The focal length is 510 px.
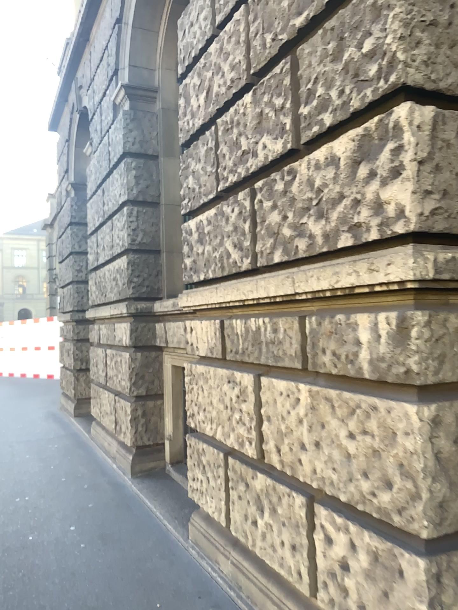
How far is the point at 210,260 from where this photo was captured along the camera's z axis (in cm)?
329

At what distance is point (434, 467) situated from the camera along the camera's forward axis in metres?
1.67

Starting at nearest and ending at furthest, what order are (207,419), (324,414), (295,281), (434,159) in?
(434,159), (324,414), (295,281), (207,419)

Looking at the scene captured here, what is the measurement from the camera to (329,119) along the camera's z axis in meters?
2.12

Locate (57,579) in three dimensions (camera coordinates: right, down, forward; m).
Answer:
(-1.08, 1.77, 3.22)

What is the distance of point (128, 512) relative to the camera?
422cm

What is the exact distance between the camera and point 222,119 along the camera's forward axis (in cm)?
311

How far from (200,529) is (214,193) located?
2296 mm

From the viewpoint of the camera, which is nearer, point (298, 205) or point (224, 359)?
point (298, 205)

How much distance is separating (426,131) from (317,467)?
142 cm

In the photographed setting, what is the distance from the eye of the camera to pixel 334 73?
2.08m

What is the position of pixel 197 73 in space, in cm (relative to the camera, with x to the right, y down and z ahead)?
(-20, -152, 344)

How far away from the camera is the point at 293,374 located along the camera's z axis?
7.95 feet

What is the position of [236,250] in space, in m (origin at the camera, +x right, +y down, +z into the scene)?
(0.05, -0.28, 2.93)

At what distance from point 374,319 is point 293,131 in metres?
1.02

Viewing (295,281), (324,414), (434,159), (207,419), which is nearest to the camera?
(434,159)

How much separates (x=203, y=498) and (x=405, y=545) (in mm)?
1929

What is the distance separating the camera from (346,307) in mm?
2078

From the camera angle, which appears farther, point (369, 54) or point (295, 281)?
point (295, 281)

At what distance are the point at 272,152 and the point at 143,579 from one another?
2.64 meters

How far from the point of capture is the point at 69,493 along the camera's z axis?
4.76 m

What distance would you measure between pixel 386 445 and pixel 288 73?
1718mm

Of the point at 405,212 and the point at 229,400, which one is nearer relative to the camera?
the point at 405,212
